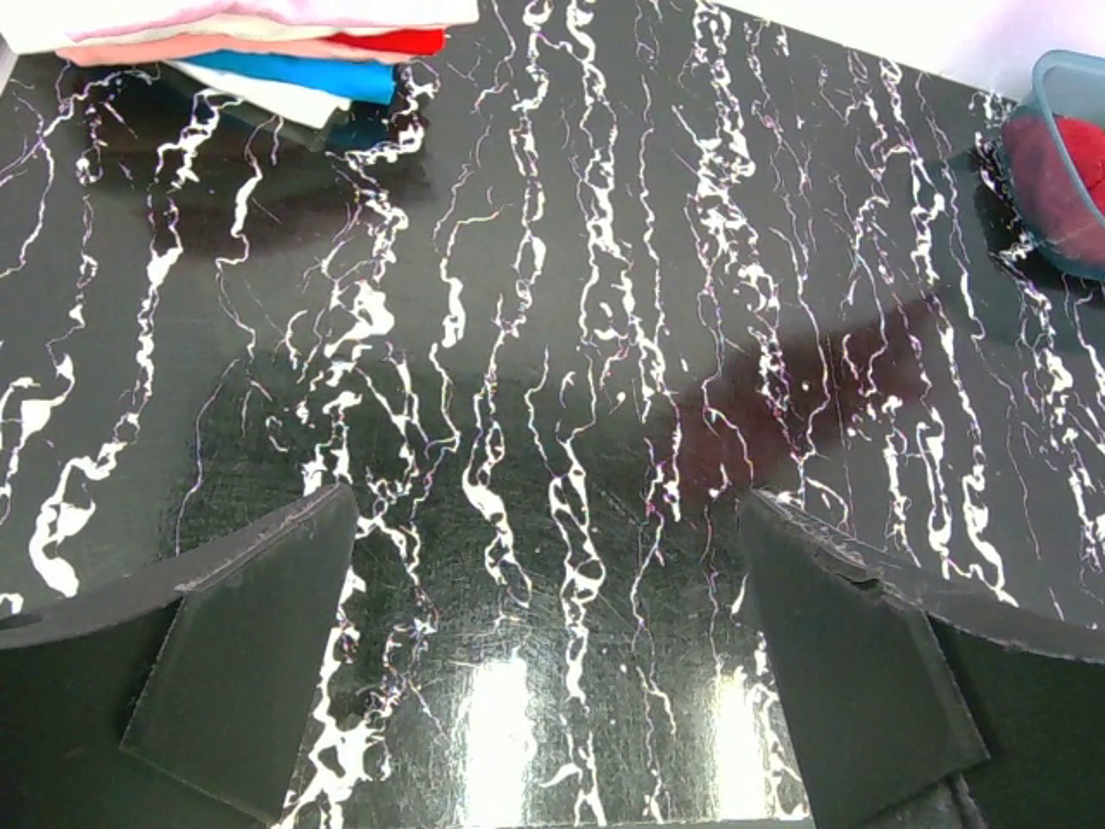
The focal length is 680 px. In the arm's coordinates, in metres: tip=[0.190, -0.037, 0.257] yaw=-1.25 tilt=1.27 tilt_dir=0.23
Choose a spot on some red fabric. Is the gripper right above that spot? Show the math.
Red fabric: at (408, 42)
Where the gripper would land: (420, 622)
Offset right in the image ≈ -0.049 m
Offset up in the image ≈ 0.370 m
Image right, in the arm's axes = (cos(yaw), sin(yaw)) = (cos(-1.25), sin(-1.25)) = (0.315, -0.949)
Image up, in the arm's axes = (-sin(yaw), cos(yaw)) = (0.949, 0.315)
Move = offset right × image right + offset up × image up = -0.049 × (0.315, -0.949) + 0.370 × (0.949, 0.315) = (0.336, 0.163) m
New position = tip + move = (0.190, -0.037) + (0.336, 0.163) = (0.526, 0.126) m
Distance to move = √(0.336² + 0.163²) = 0.373 m
Lined up (within 0.02 m)? 0.373 ≥ 0.02, so no
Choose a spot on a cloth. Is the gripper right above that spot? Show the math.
Cloth: at (363, 82)
Where the gripper would land: (420, 622)
Offset right in the image ≈ -0.076 m
Offset up in the image ≈ 0.356 m
Image right, in the arm's axes = (cos(yaw), sin(yaw)) = (cos(-1.25), sin(-1.25)) = (0.315, -0.949)
Image up, in the arm's axes = (-sin(yaw), cos(yaw)) = (0.949, 0.315)
Move = offset right × image right + offset up × image up = -0.076 × (0.315, -0.949) + 0.356 × (0.949, 0.315) = (0.314, 0.184) m
New position = tip + move = (0.190, -0.037) + (0.314, 0.184) = (0.504, 0.147) m
Distance to move = √(0.314² + 0.184²) = 0.364 m
Lined up (within 0.02 m)? 0.364 ≥ 0.02, so no
